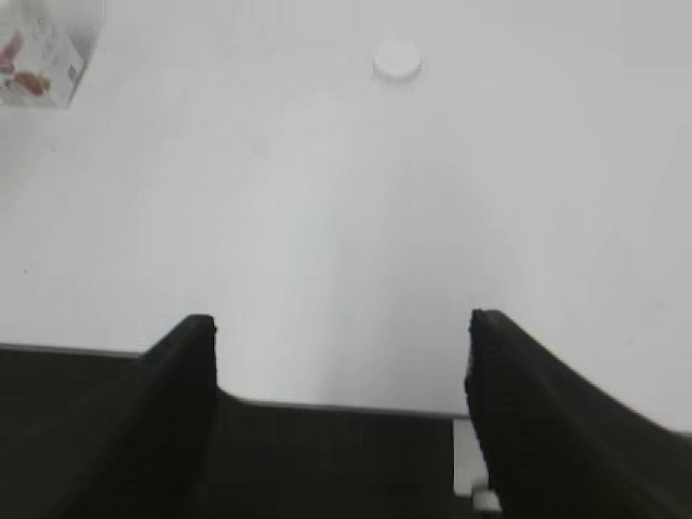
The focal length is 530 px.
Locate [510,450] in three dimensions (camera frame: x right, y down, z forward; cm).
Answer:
(2.9, 3.8, 9.7)

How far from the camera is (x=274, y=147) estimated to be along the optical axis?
0.375 meters

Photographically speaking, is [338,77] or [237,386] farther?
[338,77]

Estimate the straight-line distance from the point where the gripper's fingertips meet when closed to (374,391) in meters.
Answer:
0.195

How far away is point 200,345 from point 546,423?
6.6 centimetres

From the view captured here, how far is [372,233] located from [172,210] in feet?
0.442

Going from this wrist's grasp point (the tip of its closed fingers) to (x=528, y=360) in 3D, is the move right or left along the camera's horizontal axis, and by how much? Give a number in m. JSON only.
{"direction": "right", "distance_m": 0.033}

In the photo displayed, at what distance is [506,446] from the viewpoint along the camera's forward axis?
3.88 inches

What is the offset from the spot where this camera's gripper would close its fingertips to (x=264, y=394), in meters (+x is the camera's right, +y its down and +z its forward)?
(-0.047, 0.063, 0.184)

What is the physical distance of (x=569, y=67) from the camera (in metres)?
0.393

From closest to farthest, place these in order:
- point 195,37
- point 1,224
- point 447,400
point 447,400 → point 1,224 → point 195,37

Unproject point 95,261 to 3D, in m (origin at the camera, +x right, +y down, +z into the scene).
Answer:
(-0.162, 0.014, 0.342)

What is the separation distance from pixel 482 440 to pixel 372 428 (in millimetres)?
208

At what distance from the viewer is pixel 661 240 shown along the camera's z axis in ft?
1.110

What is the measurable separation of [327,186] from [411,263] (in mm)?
79

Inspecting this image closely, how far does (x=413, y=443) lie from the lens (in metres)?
0.304

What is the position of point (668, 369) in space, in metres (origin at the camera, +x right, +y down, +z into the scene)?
(0.183, 0.074, 0.305)

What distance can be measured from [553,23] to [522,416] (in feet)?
1.293

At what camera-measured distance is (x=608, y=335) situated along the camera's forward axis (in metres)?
0.314

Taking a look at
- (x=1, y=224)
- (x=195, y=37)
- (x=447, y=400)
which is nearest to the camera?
(x=447, y=400)

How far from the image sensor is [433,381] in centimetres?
30.6

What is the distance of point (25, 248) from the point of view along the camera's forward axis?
1.157 feet

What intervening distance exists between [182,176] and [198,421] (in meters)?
0.286

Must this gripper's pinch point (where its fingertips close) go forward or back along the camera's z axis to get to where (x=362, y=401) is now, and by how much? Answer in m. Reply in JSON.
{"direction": "forward", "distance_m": 0.182}

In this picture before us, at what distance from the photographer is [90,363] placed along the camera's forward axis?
31.9cm

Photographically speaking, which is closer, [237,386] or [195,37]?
[237,386]
